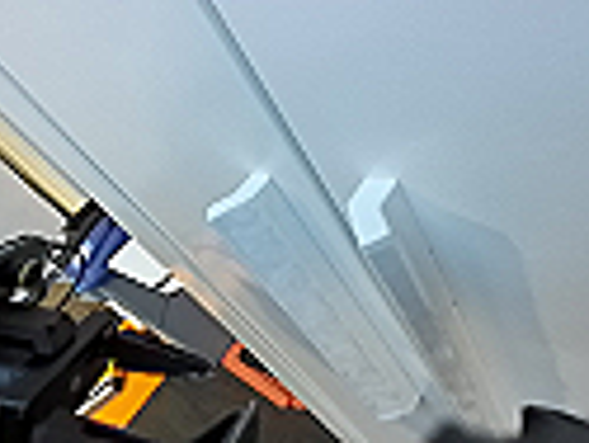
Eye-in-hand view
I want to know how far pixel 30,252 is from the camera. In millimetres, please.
300
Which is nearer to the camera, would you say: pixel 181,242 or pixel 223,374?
pixel 181,242
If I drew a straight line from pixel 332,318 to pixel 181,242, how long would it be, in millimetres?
227
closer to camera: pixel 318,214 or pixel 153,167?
pixel 318,214
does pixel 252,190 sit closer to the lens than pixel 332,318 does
Yes.
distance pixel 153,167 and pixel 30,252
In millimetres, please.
108
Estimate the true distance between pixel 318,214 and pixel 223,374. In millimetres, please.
1560
